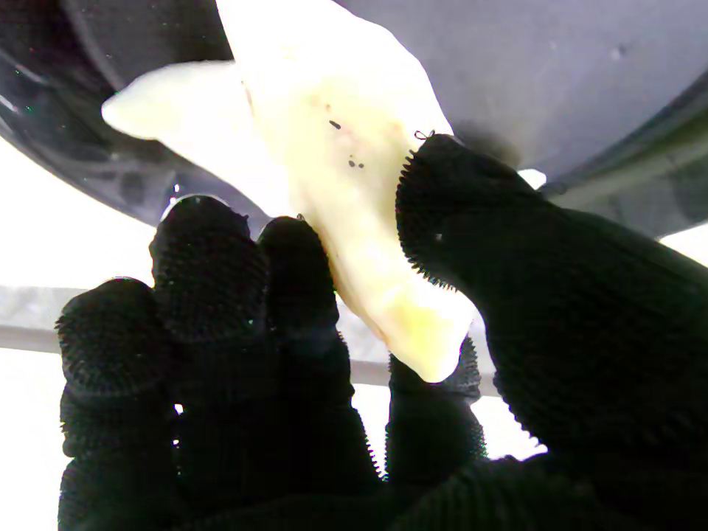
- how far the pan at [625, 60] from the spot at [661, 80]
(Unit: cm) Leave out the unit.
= 1.6
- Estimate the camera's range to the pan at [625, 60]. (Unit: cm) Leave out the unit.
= 11.5
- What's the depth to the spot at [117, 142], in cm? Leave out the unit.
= 13.6
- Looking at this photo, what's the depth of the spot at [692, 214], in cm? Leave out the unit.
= 13.7
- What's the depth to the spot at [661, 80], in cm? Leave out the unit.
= 12.1
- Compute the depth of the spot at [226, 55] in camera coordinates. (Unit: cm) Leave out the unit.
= 11.7
